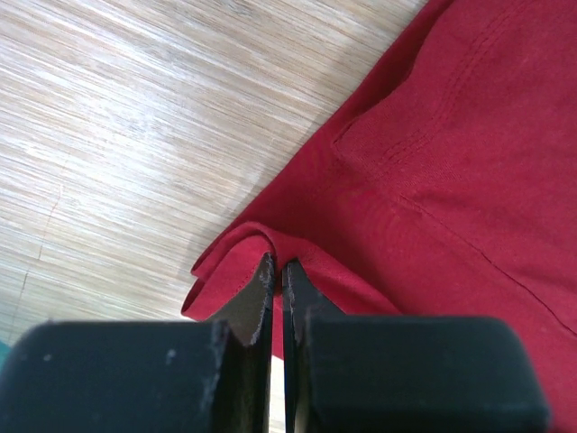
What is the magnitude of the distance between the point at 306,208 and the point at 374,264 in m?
0.049

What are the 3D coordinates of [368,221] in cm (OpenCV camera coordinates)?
(4.0, 0.2, 18.0)

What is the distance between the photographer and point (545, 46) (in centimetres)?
13.8

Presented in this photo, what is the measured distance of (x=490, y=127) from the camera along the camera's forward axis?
0.499 ft

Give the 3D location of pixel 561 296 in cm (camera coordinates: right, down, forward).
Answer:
(15.5, 4.4, 19.9)

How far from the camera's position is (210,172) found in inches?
6.86

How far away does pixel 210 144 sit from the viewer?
16.7 centimetres

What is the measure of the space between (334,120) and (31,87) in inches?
5.35

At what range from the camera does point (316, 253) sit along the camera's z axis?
166 millimetres

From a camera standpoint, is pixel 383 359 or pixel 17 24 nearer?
pixel 383 359

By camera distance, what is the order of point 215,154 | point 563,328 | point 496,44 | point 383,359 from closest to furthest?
point 383,359, point 496,44, point 215,154, point 563,328

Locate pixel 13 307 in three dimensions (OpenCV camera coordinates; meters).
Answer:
(-0.180, 0.058, 0.228)

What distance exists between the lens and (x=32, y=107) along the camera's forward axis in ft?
0.526

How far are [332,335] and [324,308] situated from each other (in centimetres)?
5.7

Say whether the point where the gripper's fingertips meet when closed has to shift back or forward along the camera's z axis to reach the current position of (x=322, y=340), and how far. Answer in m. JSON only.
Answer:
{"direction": "back", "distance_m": 0.116}

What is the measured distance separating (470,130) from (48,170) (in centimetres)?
20.2

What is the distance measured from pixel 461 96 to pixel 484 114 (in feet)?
0.047

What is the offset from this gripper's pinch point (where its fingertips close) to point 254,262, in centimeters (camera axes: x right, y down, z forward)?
(-1.4, 0.4, 3.1)

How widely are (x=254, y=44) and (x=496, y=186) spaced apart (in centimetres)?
12.8

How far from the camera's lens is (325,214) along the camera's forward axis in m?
0.178

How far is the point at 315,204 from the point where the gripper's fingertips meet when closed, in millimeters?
40

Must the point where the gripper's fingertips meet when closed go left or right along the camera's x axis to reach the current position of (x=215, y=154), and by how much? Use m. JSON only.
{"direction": "left", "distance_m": 0.032}

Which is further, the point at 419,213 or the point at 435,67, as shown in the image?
the point at 419,213

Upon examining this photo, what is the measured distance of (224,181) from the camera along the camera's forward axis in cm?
17.6

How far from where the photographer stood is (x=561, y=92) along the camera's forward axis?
0.477ft

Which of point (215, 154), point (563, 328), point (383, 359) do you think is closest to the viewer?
point (383, 359)

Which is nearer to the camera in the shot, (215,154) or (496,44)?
(496,44)
